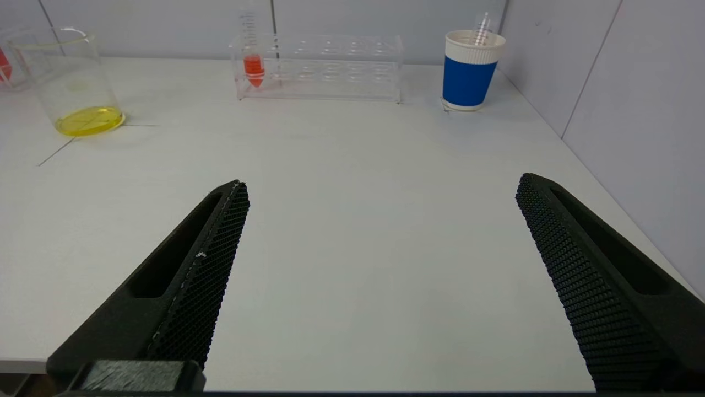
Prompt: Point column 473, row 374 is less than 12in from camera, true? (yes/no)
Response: yes

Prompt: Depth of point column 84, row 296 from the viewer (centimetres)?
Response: about 24.9cm

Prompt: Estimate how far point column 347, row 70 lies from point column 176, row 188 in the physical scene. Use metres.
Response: about 0.343m

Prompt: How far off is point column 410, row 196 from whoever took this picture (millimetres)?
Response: about 347mm

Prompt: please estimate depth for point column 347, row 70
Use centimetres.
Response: about 57.7cm

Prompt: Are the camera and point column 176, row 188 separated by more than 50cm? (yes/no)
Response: no

